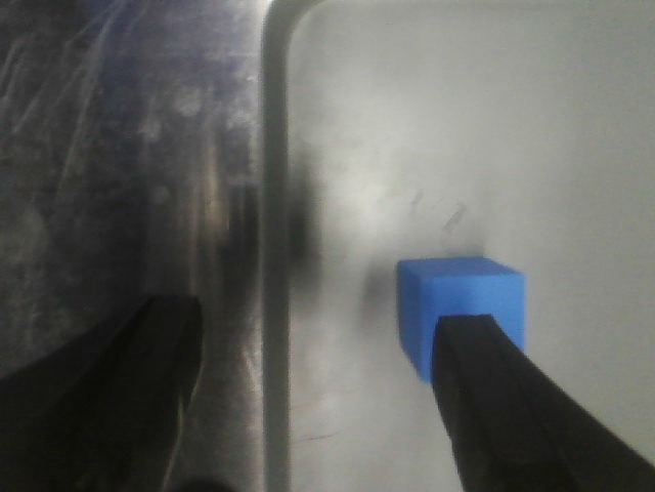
The spot at pixel (386,388) closer than the spot at pixel (125,345)?
nope
Depth reading at the spot at pixel (277,242)? Use a full sentence.
In camera coordinates, the spot at pixel (277,242) has a depth of 19.1 centimetres.
Let me know the depth of the spot at pixel (63,25). Use a full sentence.
The estimated depth of the spot at pixel (63,25) from the camera is 18.2 centimetres.
What's the range from the camera to the spot at pixel (335,136)? Use a full sentence.
From the viewpoint of this photo, the spot at pixel (335,136) is 18.7 centimetres away.
I want to know how far the spot at pixel (130,271) is from the camera. Use a full sentence.
In camera coordinates, the spot at pixel (130,271) has a depth of 19.1 centimetres.
Depth estimate for the spot at pixel (24,326), please. Use a full sentence.
The picture puts the spot at pixel (24,326) at a depth of 19.0 centimetres.
